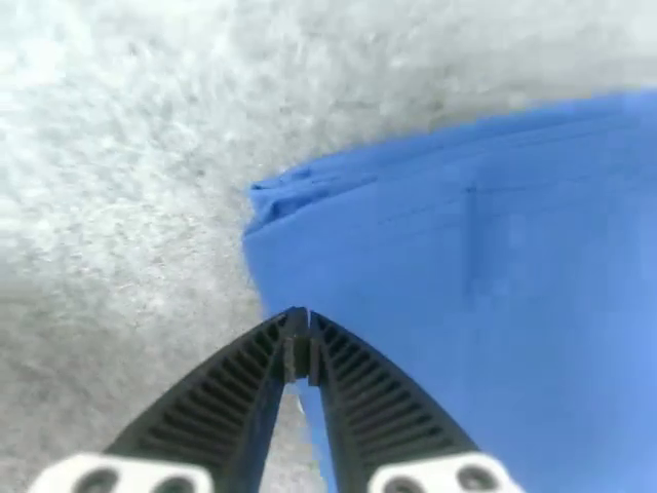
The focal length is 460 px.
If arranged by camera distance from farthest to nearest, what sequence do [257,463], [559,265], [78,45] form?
[559,265] → [78,45] → [257,463]

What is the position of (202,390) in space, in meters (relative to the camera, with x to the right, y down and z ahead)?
(-0.028, 0.029, 0.094)

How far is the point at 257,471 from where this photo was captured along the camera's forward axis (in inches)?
3.66

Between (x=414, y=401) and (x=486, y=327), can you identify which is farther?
(x=486, y=327)

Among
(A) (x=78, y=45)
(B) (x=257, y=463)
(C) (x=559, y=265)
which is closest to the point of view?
(B) (x=257, y=463)

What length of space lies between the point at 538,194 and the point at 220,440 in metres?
0.123

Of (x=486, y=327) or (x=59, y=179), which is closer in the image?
(x=59, y=179)

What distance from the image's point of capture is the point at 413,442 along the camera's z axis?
8.3cm

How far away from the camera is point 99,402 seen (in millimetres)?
183

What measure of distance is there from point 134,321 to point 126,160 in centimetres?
6.0

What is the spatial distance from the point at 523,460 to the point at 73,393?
7.20 inches

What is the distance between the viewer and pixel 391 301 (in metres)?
0.162

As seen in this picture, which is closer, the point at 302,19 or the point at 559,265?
the point at 302,19

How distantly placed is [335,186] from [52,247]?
0.096 m

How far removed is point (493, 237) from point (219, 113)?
0.321 ft

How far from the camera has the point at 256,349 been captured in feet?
0.364

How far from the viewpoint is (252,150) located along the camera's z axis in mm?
148

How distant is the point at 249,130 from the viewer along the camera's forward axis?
0.477 ft

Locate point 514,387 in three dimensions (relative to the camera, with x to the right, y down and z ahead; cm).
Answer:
(6.8, 5.5, 18.0)

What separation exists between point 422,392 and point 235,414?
0.124 ft

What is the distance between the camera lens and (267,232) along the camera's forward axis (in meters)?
0.152

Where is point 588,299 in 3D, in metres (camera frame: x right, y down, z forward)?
(0.091, 0.019, 0.168)

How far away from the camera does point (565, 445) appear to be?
0.631ft
